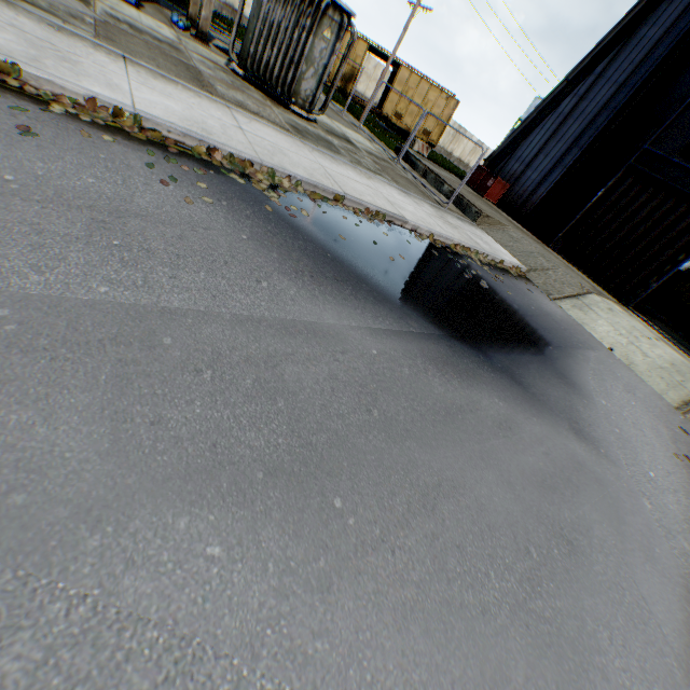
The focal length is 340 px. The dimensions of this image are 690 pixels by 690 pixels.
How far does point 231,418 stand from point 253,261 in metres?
2.15

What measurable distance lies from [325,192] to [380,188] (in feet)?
10.4

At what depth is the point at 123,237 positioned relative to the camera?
3.09 m

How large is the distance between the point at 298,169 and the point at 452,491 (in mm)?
6244

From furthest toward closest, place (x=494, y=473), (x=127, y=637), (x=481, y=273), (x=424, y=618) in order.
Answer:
(x=481, y=273)
(x=494, y=473)
(x=424, y=618)
(x=127, y=637)

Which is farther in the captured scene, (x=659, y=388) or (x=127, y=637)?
(x=659, y=388)

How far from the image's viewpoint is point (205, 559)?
5.61ft

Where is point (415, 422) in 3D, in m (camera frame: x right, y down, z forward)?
(0.68, 0.74, 3.30)

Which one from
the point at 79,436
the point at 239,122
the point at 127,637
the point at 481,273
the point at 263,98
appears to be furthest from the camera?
the point at 263,98

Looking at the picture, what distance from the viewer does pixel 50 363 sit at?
200cm

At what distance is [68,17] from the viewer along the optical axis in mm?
6281

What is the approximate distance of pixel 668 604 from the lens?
3250mm

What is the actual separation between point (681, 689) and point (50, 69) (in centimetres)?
888

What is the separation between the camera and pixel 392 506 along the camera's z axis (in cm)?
249

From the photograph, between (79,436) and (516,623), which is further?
(516,623)

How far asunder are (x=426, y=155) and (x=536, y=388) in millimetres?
28870

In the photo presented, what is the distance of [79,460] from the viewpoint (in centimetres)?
174

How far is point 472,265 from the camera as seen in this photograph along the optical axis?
923 centimetres

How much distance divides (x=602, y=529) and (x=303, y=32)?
12523mm

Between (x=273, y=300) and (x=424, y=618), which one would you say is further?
(x=273, y=300)

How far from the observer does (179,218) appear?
3770mm

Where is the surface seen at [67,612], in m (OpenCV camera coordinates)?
(-1.10, 1.06, 1.36)

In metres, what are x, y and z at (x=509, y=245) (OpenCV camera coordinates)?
(6.36, -3.86, 13.34)
